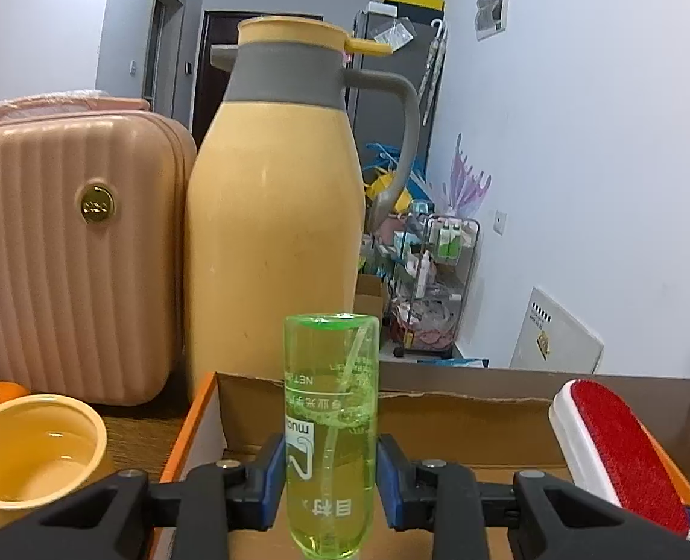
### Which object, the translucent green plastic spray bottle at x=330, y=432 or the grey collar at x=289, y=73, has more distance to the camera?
The grey collar

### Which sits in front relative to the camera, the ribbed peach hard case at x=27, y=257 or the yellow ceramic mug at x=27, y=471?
The yellow ceramic mug

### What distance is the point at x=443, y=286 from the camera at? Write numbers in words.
One thousand nine hundred eighty millimetres

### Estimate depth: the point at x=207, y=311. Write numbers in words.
Three hundred thirteen millimetres

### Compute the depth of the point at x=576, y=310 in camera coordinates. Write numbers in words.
One thousand one hundred sixty-five millimetres

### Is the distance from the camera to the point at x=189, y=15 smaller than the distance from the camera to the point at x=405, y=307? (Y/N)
N

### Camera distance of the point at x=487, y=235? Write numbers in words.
One thousand eight hundred thirty-seven millimetres

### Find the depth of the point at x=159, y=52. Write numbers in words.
Three thousand two hundred forty-six millimetres

